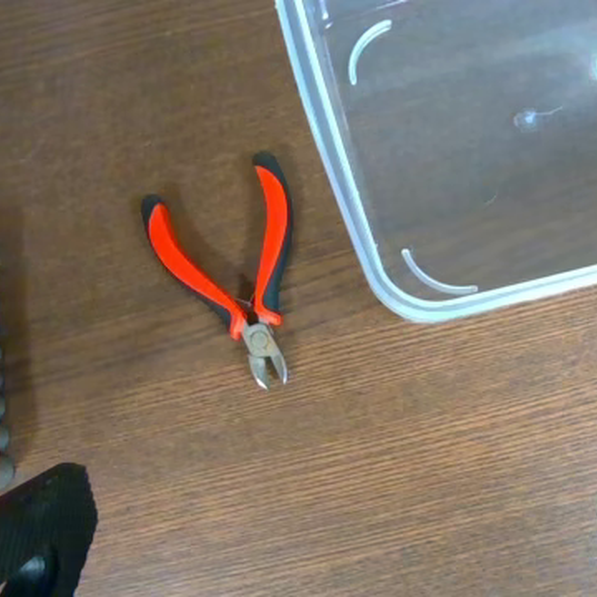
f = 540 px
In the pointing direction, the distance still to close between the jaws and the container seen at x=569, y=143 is 19.3 cm.
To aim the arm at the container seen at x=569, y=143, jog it 10.5 cm to the right and 2.7 cm up.
